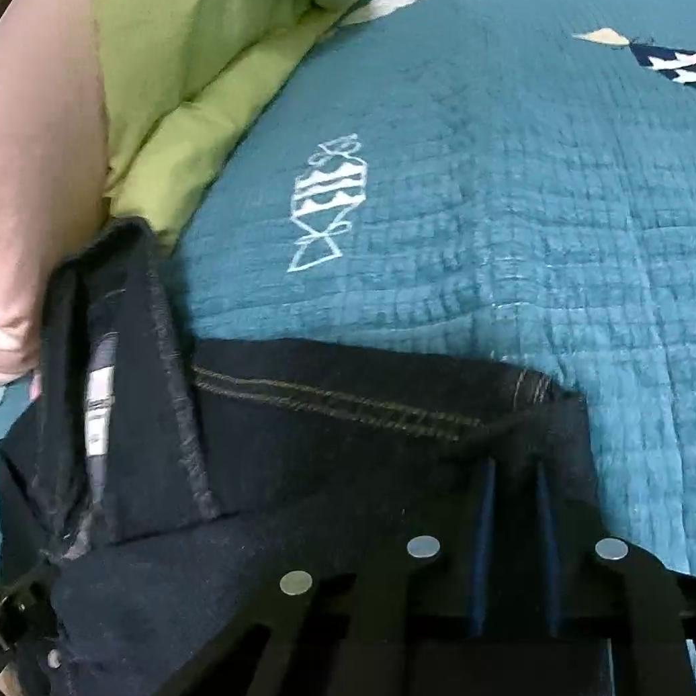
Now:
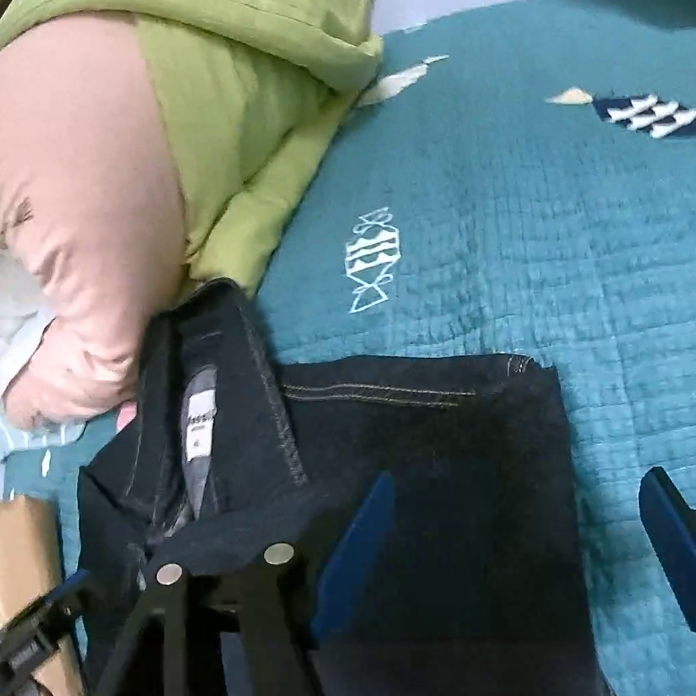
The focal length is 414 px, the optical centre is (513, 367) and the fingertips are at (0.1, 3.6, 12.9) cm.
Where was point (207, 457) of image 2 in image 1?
[104, 459]
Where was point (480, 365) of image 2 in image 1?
[471, 377]
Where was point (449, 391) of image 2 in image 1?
[419, 409]
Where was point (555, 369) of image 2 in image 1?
[580, 390]
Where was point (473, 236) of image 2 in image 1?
[470, 180]
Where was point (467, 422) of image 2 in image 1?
[450, 460]
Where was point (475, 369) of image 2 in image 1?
[463, 383]
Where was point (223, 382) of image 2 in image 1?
[121, 360]
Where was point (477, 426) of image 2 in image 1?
[462, 473]
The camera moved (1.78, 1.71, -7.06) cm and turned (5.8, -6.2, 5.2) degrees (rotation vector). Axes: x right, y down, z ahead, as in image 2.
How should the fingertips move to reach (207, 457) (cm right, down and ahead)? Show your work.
Same point in image 1: (104, 459)
Lens distortion: too large to triangulate
Depth by eye ~ 20.8 cm
Right of the camera ~ -19.6 cm
Down from the camera ~ 5.8 cm
Offset = (right, down, depth) - fingertips = (-19.6, 5.8, 20.8) - (0.1, 3.6, 12.9) = (-19.7, 2.2, 7.9) cm
Would closing now pinch that exact spot? no
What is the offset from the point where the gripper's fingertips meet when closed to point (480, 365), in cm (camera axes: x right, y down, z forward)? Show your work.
Same point in image 1: (471, 377)
Lens distortion: small
With the camera's turn undone = (471, 377) rotated by (-5.8, 6.2, -5.2) degrees = (519, 421)
Parallax in y = 421 - 365 = 56 px
Pixels from centre = 421 - 367 = 54 px
Depth = (focal length * move down - pixels from centre * move ahead) / parallax = (414 * 1.71 - 54 * (-7.06)) / 56 = (707.94 - (-381.24)) / 56 = 1089.18 / 56 = 19.4 cm
Right of the camera = (x - centre x) * depth / focal length = (480 - 513) * 19.4 / 414 = -1.5 cm
Down from the camera = (y - centre y) * depth / focal length = (365 - 367) * 19.4 / 414 = -0.1 cm
Offset = (right, down, depth) - fingertips = (-1.5, -0.1, 19.4) - (0.1, 3.6, 12.9) = (-1.6, -3.7, 6.5) cm
Would closing now pinch that exact spot? no
